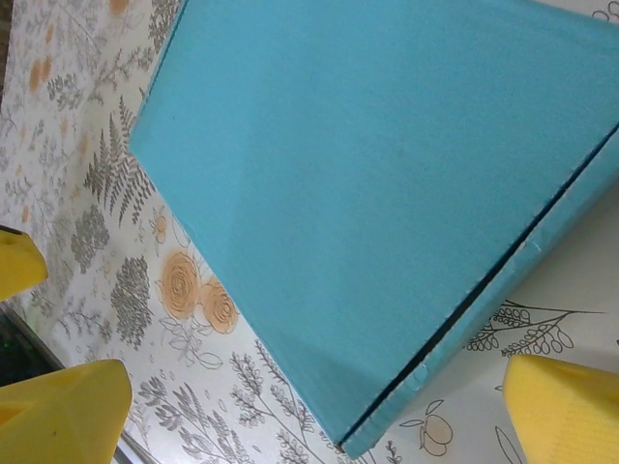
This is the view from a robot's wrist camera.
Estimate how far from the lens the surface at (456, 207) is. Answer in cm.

~9.8 cm

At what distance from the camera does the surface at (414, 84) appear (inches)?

~4.2 in

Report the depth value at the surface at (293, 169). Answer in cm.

~13.2 cm

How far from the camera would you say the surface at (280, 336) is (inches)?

~5.3 in

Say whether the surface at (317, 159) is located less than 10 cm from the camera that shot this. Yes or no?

no

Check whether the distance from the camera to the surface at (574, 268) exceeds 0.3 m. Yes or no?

no

